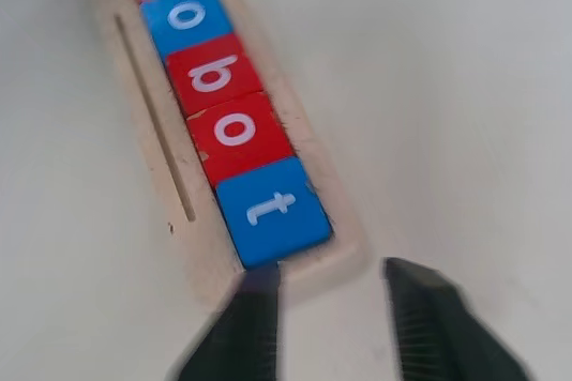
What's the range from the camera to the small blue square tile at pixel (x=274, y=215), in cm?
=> Approximately 13.3 cm.
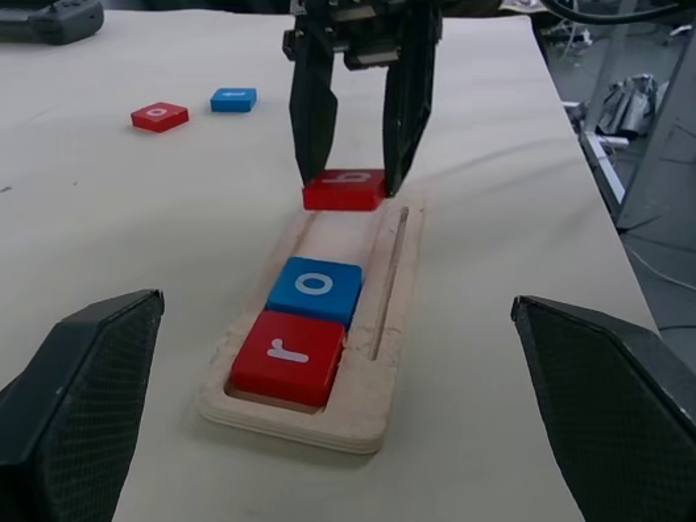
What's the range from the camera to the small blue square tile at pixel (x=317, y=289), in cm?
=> Approximately 18.3 cm.
